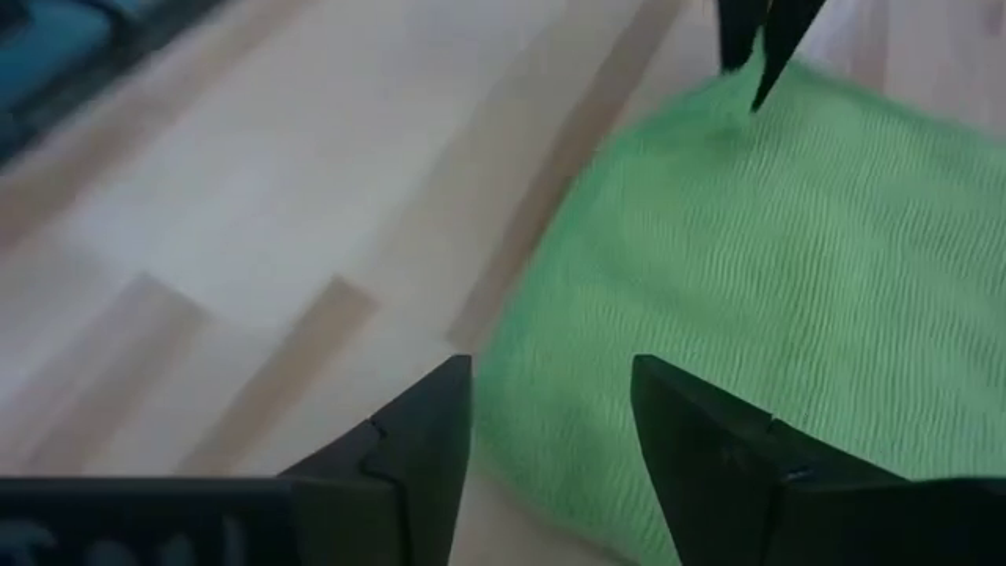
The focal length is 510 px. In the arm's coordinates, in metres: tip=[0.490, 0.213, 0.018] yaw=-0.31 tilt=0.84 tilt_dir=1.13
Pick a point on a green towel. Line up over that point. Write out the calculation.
Green towel: at (774, 249)
Spot straight below the gripper: (529, 402)
Gap right in the picture ≈ 0.081 m
Gap up in the picture ≈ 0.052 m
Picture right, in the arm's axes = (cos(yaw), sin(yaw)) = (cos(-0.31), sin(-0.31)) = (0.952, -0.305)
Picture up, in the arm's axes = (-sin(yaw), cos(yaw)) = (0.305, 0.952)
Move = gap right * picture right + gap up * picture up = 0.081 * (0.952, -0.305) + 0.052 * (0.305, 0.952) = (0.093, 0.025) m
Goal = tip + move = (0.490, 0.213) + (0.093, 0.025) = (0.583, 0.238) m
Distance to move = sqrt(0.093^2 + 0.025^2) = 0.096 m
Already lined up (within 0.02 m)? 0.096 >= 0.02, so no
